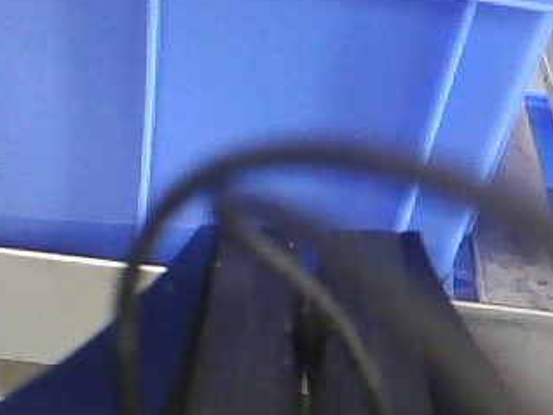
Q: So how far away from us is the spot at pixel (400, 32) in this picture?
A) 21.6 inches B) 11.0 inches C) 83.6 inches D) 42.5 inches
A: B
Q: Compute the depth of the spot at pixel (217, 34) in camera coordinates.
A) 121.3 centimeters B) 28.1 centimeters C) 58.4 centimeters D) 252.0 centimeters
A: B
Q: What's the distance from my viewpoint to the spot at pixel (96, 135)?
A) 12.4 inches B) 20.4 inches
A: A
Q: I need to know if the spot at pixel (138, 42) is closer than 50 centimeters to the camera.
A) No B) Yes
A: B
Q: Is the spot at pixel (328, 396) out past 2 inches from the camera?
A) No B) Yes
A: B
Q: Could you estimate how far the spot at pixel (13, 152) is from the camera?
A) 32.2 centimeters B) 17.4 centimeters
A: A
